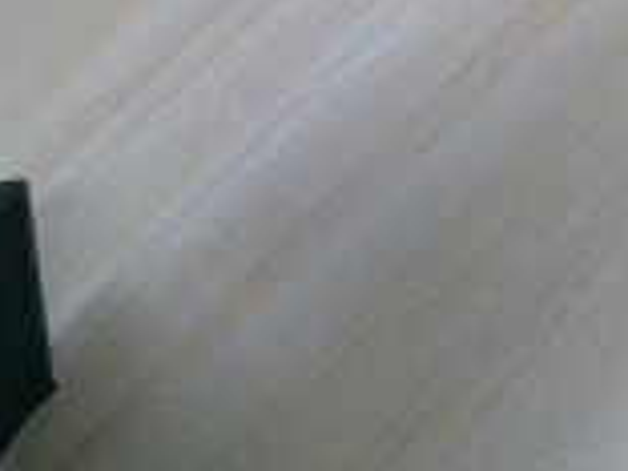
<question>how far away is the spot at (396, 74) from the camera in this shot</question>
<answer>11.2 centimetres.</answer>
<question>How far from the spot at (396, 74) is the spot at (295, 283)?</question>
<answer>3.1 centimetres.</answer>
<question>Along the viewing direction, how far away is the spot at (295, 283)?</question>
<answer>10.3 centimetres.</answer>
